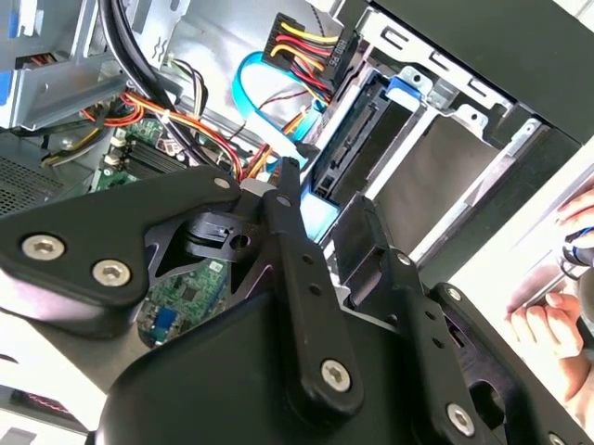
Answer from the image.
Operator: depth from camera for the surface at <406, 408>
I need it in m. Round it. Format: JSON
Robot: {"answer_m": 0.07}
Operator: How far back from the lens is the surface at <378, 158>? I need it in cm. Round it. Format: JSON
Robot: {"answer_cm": 20}
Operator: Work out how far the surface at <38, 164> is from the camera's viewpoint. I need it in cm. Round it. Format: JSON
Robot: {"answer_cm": 34}
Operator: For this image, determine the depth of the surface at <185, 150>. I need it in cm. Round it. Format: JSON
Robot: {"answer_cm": 28}
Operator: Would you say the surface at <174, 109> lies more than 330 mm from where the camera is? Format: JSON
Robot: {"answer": false}
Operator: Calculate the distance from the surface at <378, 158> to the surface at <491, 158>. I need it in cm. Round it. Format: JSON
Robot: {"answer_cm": 6}
